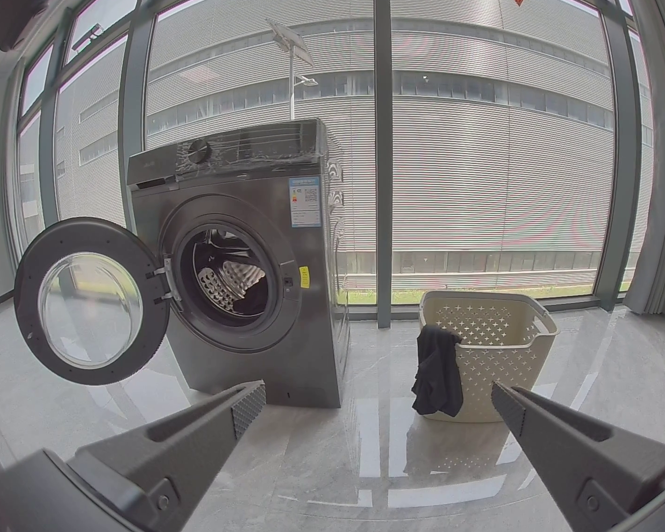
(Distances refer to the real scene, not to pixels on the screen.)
| dist pixel (464, 258) to pixel (168, 397) | 148 cm. |
| Euclidean distance pixel (315, 331) to pixel (547, 96) | 154 cm. |
| viewer distance to pixel (168, 397) | 79 cm. |
| depth to pixel (547, 96) | 77 cm. |
| pixel (315, 331) z distance from camera | 63 cm. |
| distance from camera to pixel (464, 258) | 115 cm. |
